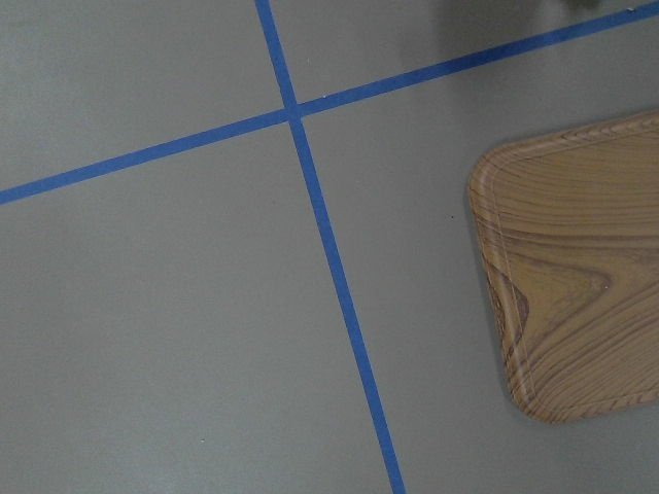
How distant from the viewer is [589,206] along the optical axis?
1.157ft

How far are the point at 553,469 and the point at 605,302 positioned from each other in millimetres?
144

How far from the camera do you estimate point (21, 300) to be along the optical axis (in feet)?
1.255

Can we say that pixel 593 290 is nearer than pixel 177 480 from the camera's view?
Yes

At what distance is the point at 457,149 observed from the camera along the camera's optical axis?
366mm

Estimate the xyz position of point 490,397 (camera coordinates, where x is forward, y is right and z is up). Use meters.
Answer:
(0.381, 0.128, -0.119)

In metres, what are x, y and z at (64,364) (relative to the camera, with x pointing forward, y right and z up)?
(0.386, -0.215, -0.094)

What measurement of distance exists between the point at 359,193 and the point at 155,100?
0.173m

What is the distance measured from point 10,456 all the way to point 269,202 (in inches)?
11.89

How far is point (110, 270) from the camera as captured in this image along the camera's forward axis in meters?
0.379

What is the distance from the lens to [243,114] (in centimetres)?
36.7

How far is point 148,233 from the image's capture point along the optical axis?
0.376 meters

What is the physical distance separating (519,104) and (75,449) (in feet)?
1.470

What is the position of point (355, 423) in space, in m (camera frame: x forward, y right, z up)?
(0.385, 0.021, -0.141)

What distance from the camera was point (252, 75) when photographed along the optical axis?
0.365m

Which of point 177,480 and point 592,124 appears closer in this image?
point 592,124

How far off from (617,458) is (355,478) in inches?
8.33

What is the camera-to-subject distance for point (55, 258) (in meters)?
0.379

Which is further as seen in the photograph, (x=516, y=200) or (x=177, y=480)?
(x=177, y=480)

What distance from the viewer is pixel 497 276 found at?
36.0 cm

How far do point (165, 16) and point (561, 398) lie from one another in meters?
0.421
